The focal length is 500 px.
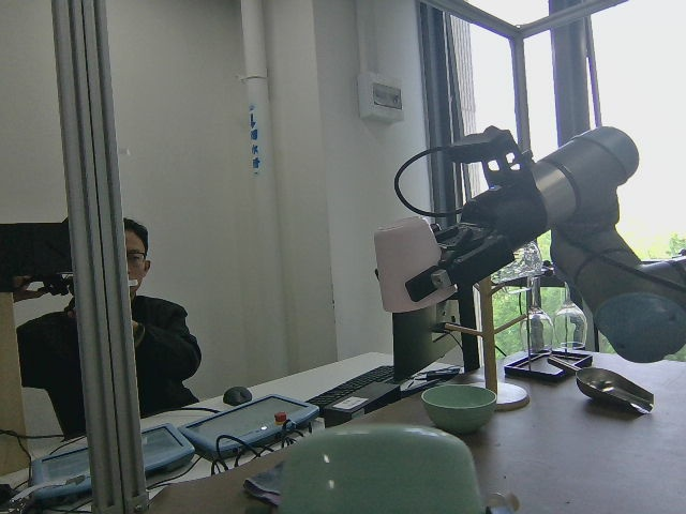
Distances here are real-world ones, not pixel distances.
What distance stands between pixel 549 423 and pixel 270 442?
1.945 feet

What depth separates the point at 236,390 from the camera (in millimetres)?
1464

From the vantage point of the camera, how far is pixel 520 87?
141.2 cm

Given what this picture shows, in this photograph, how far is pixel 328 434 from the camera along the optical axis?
0.454 feet

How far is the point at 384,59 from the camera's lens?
293.8 cm

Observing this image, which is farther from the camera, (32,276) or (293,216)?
(293,216)

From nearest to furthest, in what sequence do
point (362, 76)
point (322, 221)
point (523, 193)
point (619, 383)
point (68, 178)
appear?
1. point (523, 193)
2. point (68, 178)
3. point (619, 383)
4. point (322, 221)
5. point (362, 76)

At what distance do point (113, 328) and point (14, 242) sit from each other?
0.629 m

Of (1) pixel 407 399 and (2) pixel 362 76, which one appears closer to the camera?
(1) pixel 407 399

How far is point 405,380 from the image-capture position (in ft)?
4.381

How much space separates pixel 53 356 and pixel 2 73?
154.0 cm

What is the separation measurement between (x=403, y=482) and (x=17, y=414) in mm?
1242

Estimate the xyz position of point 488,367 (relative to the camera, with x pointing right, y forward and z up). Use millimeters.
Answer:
(300, 1034, -224)

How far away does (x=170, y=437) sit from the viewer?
1.144 m

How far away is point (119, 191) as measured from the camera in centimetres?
66.5

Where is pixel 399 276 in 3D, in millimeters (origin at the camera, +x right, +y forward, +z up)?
(51, 458, -16)

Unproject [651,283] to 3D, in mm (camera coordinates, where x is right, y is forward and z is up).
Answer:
(308, 497, -23)

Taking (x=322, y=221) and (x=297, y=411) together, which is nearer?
(x=297, y=411)

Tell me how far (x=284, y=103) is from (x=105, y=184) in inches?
85.75

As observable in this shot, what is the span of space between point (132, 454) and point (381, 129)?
2507 millimetres

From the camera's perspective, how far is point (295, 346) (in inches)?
109.20

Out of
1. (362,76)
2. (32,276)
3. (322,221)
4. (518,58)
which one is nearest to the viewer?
(32,276)

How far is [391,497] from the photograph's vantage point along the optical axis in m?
0.125
